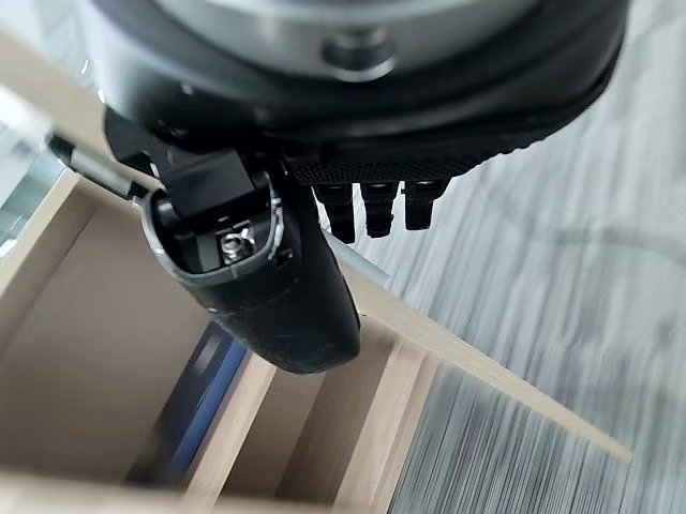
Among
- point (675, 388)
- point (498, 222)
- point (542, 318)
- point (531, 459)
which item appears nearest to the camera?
point (675, 388)

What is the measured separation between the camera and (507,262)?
33.12 inches

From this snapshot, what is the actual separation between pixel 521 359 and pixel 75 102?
80.4 cm

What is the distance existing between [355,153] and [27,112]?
18.2 centimetres

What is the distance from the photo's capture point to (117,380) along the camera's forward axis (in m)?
0.539

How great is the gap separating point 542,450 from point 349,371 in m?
0.476

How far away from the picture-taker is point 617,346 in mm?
595

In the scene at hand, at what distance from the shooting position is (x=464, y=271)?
2.986ft

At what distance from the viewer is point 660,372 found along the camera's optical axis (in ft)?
1.739

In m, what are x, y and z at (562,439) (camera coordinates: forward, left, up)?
(0.586, -0.399, -0.310)

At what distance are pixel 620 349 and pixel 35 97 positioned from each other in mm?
816

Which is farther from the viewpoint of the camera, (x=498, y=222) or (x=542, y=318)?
(x=498, y=222)

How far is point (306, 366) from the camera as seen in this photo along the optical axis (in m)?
0.080

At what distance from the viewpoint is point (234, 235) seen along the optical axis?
0.054m

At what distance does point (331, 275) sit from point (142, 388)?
644 millimetres

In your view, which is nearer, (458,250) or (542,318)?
(542,318)

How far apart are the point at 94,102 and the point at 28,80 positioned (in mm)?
26

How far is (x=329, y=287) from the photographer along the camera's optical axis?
0.067 m

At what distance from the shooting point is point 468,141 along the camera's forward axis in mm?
60

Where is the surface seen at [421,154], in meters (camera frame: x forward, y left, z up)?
(0.060, -0.015, 0.021)

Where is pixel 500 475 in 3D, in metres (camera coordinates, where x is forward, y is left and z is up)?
(0.626, -0.306, -0.401)

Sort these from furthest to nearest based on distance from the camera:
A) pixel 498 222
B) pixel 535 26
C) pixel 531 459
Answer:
pixel 498 222
pixel 531 459
pixel 535 26

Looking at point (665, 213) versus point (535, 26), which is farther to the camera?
point (665, 213)
